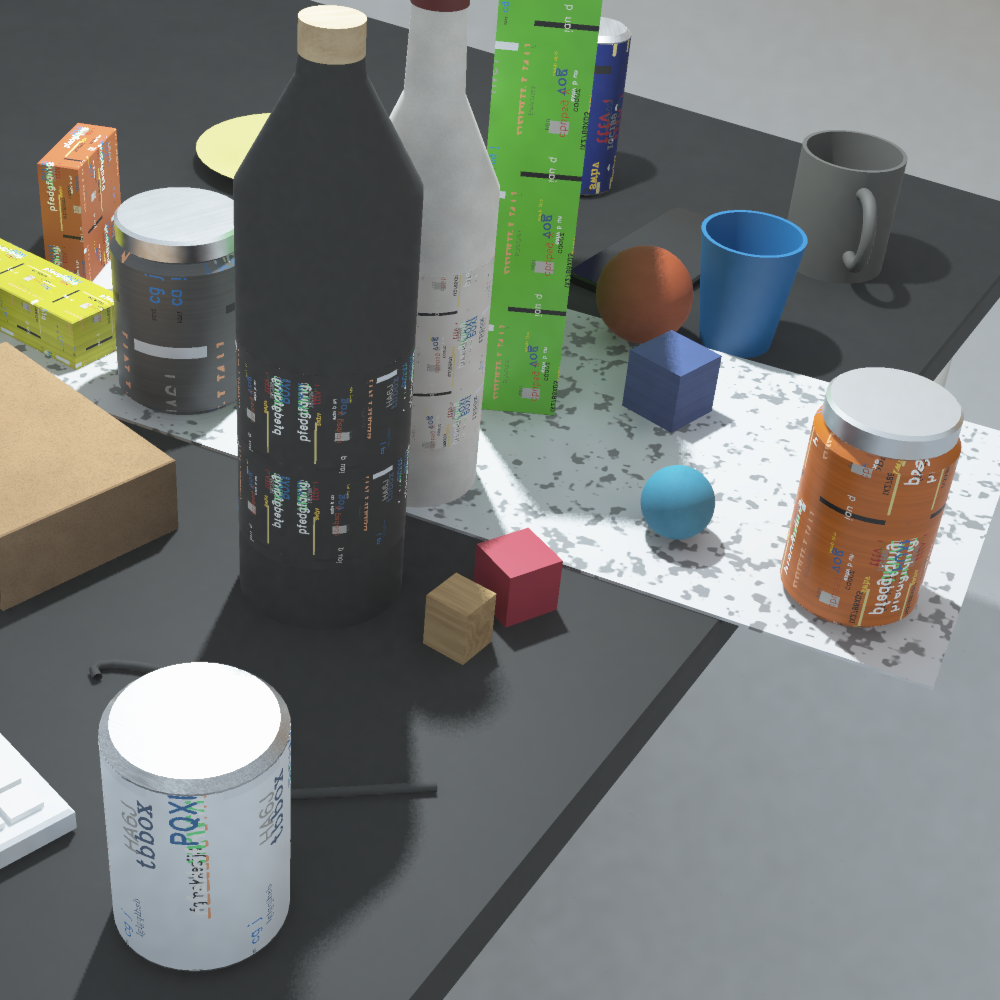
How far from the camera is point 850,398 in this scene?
837mm

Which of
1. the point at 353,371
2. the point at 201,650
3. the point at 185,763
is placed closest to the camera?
the point at 185,763

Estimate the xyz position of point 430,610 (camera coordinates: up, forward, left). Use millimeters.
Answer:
(-57, 833, 36)

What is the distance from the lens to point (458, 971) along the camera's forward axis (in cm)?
70.2

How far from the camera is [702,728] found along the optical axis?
190.3cm

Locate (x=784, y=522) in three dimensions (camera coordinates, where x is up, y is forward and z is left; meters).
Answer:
(-0.013, 0.960, -0.168)

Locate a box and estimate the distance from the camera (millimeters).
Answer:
(80, 199), 1085 millimeters

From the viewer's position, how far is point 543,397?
1029 millimetres

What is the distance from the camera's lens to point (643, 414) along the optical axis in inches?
41.06

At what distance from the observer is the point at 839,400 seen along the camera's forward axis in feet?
2.74

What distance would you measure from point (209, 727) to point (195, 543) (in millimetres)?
287

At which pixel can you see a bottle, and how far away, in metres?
[325,338], 0.750 metres

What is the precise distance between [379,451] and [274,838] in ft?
0.73

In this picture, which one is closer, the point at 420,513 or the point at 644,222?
the point at 420,513

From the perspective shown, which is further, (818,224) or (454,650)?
(818,224)

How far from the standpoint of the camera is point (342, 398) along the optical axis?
77.0 cm

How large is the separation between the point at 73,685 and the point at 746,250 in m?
0.57

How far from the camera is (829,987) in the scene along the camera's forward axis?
1.61 metres

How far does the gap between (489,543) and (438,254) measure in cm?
15.5
